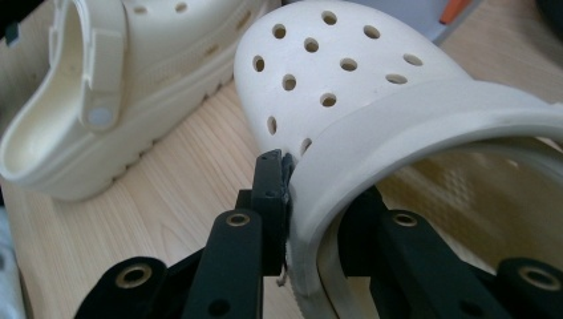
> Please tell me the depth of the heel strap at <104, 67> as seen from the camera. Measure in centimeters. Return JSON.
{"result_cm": 17.9}
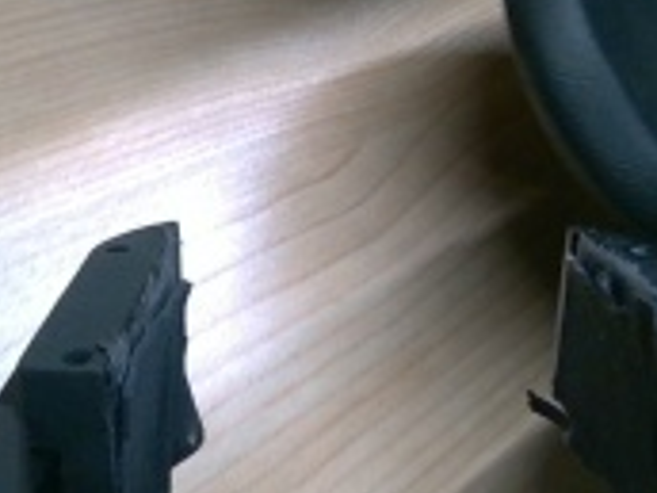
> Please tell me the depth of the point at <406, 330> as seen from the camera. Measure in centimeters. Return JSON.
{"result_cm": 19.3}
